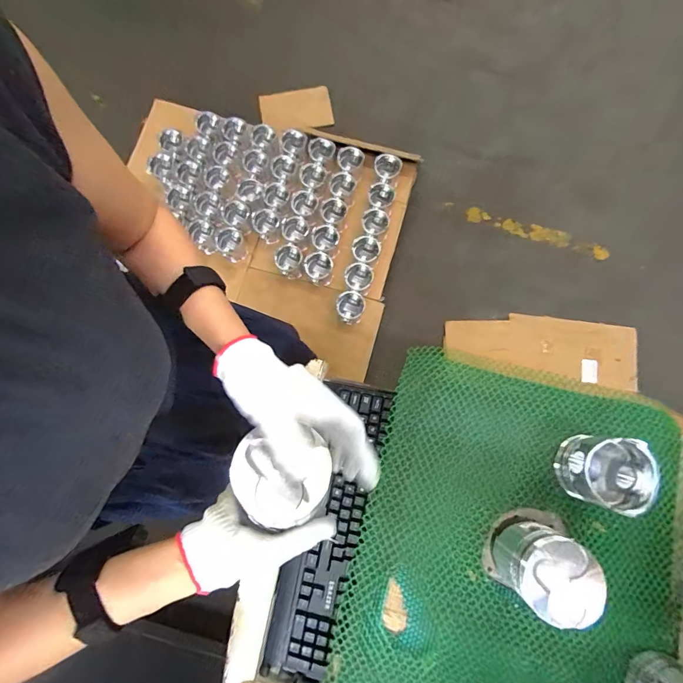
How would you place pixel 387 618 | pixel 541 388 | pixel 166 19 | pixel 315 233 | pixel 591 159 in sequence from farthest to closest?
pixel 591 159, pixel 166 19, pixel 315 233, pixel 541 388, pixel 387 618

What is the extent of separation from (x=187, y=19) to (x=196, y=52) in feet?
0.328

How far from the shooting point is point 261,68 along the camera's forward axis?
1.552 meters

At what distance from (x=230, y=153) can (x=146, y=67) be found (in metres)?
0.589

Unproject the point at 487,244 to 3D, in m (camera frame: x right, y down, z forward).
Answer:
(0.580, -0.384, 1.490)

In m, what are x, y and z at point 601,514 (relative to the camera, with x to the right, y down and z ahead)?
(0.368, 0.244, 0.531)

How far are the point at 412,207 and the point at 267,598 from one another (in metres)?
1.327

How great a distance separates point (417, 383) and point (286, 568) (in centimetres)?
37.0

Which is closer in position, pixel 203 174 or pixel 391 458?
pixel 391 458

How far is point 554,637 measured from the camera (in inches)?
19.57

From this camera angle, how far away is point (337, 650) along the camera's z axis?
519mm

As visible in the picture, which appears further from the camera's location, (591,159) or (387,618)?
(591,159)

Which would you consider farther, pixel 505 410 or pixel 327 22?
pixel 327 22

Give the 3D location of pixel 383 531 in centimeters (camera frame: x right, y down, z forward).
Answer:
(6.0, 27.2, 53.6)

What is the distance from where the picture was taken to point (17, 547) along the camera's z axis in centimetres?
20.9

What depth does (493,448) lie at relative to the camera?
21.77 inches

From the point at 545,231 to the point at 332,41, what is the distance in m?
1.136

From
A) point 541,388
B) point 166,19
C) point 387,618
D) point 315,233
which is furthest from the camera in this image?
point 166,19

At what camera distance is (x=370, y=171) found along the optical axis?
1313 mm

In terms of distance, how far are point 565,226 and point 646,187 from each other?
0.287 m

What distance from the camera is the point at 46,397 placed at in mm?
203

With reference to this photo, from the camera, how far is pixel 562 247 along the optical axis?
4.807 feet

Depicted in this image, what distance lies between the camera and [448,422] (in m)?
0.557
